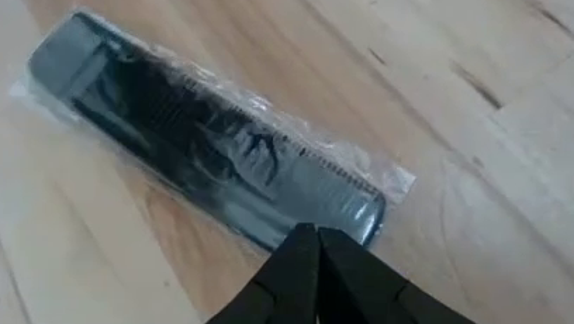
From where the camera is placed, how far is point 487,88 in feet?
0.392

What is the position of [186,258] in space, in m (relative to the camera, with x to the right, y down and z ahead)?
(-0.027, 0.026, 0.123)

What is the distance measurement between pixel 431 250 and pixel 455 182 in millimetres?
18

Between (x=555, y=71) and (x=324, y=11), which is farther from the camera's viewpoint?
(x=324, y=11)

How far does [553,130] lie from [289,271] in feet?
0.254

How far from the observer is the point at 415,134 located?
120 millimetres

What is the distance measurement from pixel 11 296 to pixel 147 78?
0.251 ft

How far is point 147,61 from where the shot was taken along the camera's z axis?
0.474 ft

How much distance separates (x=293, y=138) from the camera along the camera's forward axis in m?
0.127

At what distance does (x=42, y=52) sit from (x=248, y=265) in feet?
0.347

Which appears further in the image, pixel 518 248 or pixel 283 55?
pixel 283 55

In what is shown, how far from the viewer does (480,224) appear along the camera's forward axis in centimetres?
11.0

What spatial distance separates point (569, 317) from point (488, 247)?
0.069 feet

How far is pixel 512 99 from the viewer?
0.384 ft

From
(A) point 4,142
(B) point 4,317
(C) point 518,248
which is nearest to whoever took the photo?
(C) point 518,248

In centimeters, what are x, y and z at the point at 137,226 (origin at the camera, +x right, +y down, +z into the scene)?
(-4.3, 1.8, 12.9)

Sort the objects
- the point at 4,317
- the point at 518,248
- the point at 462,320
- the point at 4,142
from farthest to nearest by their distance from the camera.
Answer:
the point at 4,142, the point at 4,317, the point at 518,248, the point at 462,320

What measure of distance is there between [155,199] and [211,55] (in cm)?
4.8

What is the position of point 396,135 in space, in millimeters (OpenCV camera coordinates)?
(28, -7, 121)

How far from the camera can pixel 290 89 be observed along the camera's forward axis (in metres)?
0.132

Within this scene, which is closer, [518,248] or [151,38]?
[518,248]

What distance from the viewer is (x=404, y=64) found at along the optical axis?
127 mm

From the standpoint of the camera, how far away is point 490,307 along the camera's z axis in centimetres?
10.4
